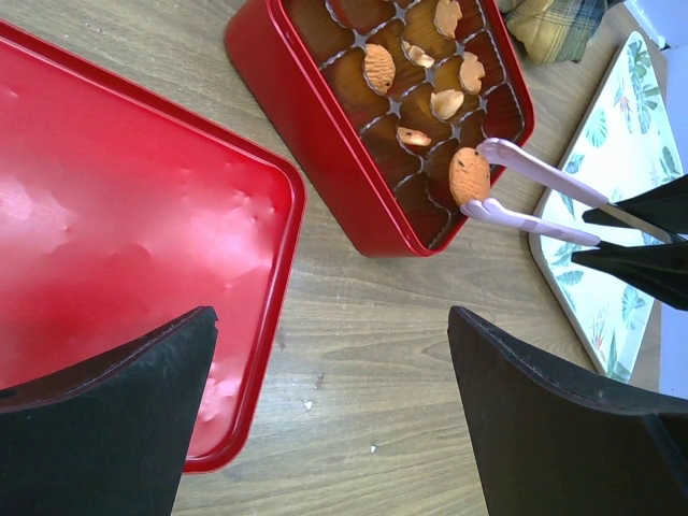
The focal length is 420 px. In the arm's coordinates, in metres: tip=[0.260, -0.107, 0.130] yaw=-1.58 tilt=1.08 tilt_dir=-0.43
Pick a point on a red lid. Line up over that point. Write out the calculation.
Red lid: at (106, 215)
Spot straight below the gripper: (213, 306)
Error right in the image ≈ -0.055 m
Error up in the image ≈ 0.046 m
Image right, in the arm's axes = (cos(yaw), sin(yaw)) = (cos(-1.58), sin(-1.58)) = (-0.009, -1.000)
Image up, in the arm's axes = (-sin(yaw), cos(yaw)) = (1.000, -0.009)
Move = error right · image right + error up · image up = -0.055 · (-0.009, -1.000) + 0.046 · (1.000, -0.009) = (0.046, 0.055) m
Target = tip + move = (0.260, -0.107) + (0.046, 0.055) = (0.306, -0.052) m
Distance to move = √(0.046² + 0.055²) = 0.072 m
Lined up before the move (within 0.02 m)? 0.072 ≥ 0.02, so no
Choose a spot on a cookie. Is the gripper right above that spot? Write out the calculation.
Cookie: at (468, 175)
Spot straight below the gripper: (213, 306)
Error right in the image ≈ 0.131 m
Error up in the image ≈ 0.079 m
Image right, in the arm's axes = (cos(yaw), sin(yaw)) = (cos(-1.58), sin(-1.58)) = (-0.009, -1.000)
Image up, in the arm's axes = (-sin(yaw), cos(yaw)) = (1.000, -0.009)
Move = error right · image right + error up · image up = 0.131 · (-0.009, -1.000) + 0.079 · (1.000, -0.009) = (0.078, -0.132) m
Target = tip + move = (0.260, -0.107) + (0.078, -0.132) = (0.338, -0.239) m
Distance to move = √(0.078² + (-0.132)²) = 0.153 m
Lined up (within 0.02 m)? 0.153 ≥ 0.02, so no
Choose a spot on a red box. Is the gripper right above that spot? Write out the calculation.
Red box: at (321, 151)
Spot straight below the gripper: (213, 306)
Error right in the image ≈ 0.053 m
Error up in the image ≈ 0.092 m
Image right, in the arm's axes = (cos(yaw), sin(yaw)) = (cos(-1.58), sin(-1.58)) = (-0.009, -1.000)
Image up, in the arm's axes = (-sin(yaw), cos(yaw)) = (1.000, -0.009)
Move = error right · image right + error up · image up = 0.053 · (-0.009, -1.000) + 0.092 · (1.000, -0.009) = (0.092, -0.054) m
Target = tip + move = (0.260, -0.107) + (0.092, -0.054) = (0.352, -0.161) m
Distance to move = √(0.092² + (-0.054)²) = 0.107 m
Lined up (within 0.02 m)? 0.107 ≥ 0.02, so no
